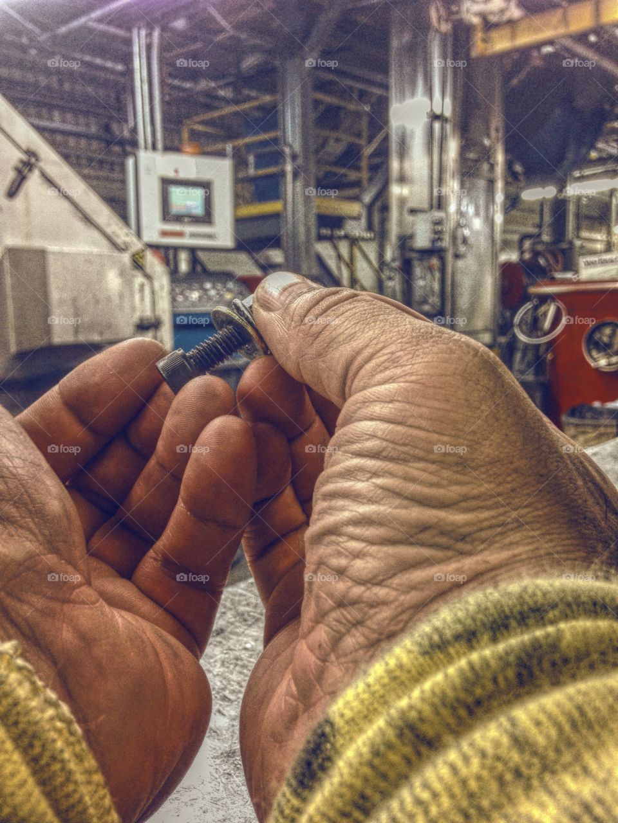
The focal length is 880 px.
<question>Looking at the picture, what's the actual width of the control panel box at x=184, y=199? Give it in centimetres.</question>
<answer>approx. 53.8 centimetres</answer>
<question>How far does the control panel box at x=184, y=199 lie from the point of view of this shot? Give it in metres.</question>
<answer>approx. 4.414 metres</answer>
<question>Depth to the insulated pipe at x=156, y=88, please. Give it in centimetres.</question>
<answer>approx. 451.2 centimetres</answer>
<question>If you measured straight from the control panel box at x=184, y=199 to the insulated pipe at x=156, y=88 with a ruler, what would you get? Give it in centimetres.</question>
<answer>approx. 62.2 centimetres</answer>
